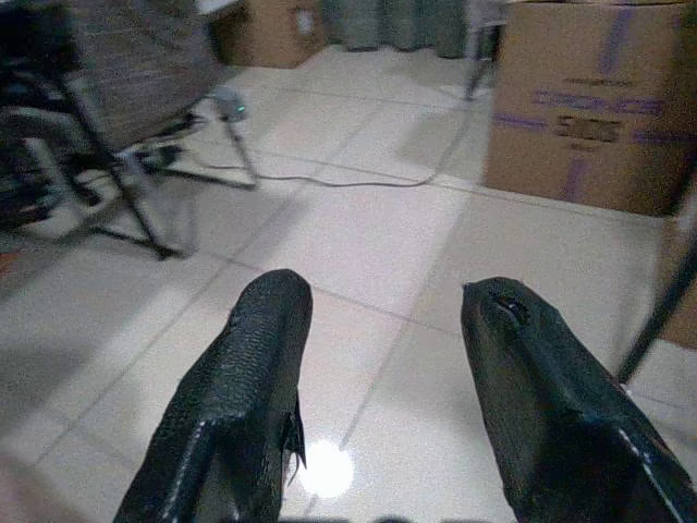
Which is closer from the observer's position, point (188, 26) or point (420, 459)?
point (420, 459)

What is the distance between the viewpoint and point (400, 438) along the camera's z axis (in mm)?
869

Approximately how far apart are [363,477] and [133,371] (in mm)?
591

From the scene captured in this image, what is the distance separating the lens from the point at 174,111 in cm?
112.4

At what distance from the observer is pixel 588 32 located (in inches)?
38.69

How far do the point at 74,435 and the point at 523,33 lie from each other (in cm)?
135.4

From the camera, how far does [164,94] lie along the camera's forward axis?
1.07 metres

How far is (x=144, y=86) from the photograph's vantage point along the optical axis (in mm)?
1012

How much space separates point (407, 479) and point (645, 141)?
964 mm

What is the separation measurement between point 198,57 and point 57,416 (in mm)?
904

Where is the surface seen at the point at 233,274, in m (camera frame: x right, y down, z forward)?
(-0.326, 0.039, 1.223)

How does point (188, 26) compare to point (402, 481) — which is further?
point (188, 26)

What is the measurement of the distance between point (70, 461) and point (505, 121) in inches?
51.65

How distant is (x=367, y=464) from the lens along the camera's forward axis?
84.4 cm

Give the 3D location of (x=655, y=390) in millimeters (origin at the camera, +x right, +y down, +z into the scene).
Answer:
(601, 260, 875)

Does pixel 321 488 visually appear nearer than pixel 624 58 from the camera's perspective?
Yes

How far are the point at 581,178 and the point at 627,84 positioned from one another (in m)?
0.28

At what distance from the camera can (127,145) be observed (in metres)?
1.06

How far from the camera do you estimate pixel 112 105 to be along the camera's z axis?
3.214 ft

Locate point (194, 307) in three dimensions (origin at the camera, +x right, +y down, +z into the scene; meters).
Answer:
(-0.411, 0.125, 1.154)

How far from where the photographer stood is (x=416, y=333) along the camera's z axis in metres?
1.02
